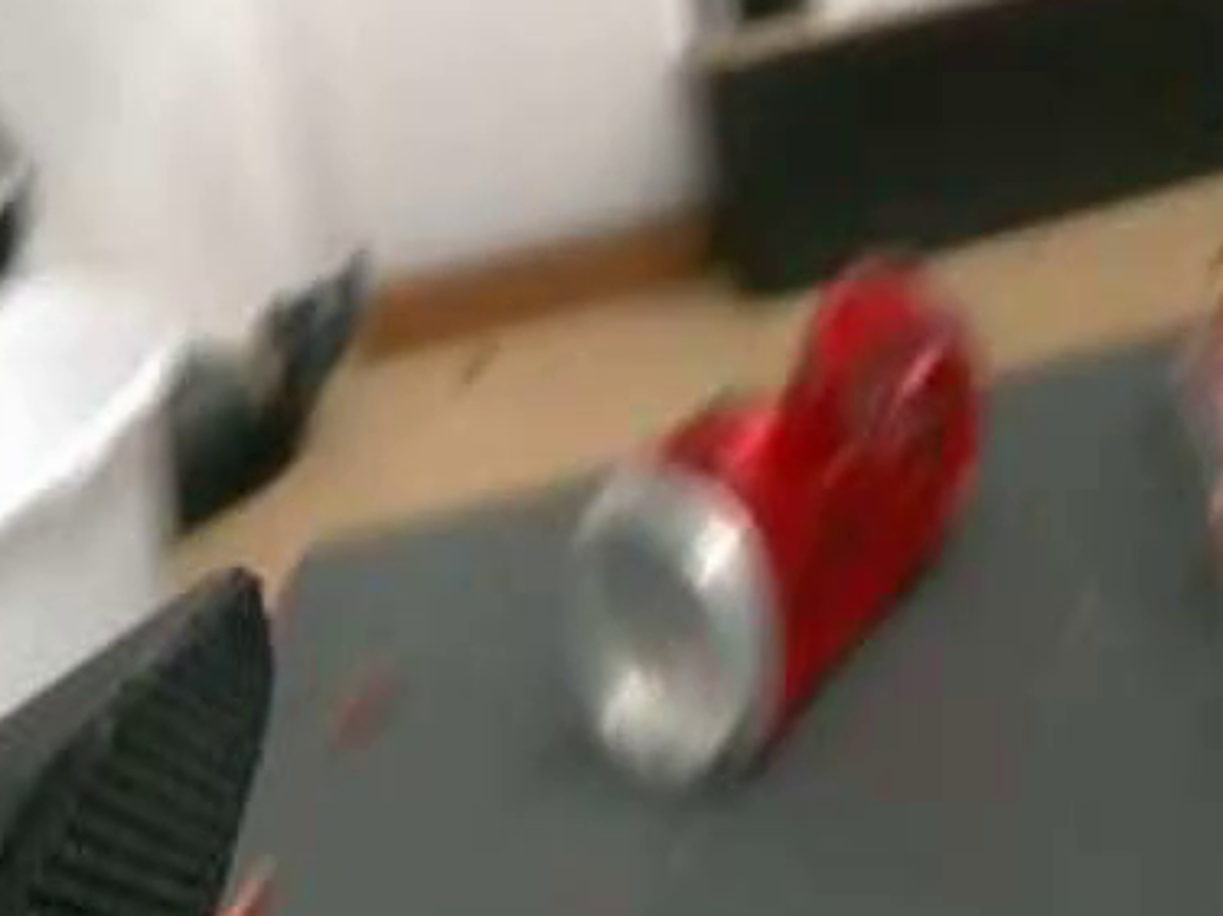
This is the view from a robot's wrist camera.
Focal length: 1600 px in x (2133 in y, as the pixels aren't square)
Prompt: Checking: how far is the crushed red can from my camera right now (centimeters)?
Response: 33.7

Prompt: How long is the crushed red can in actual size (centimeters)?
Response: 12.7

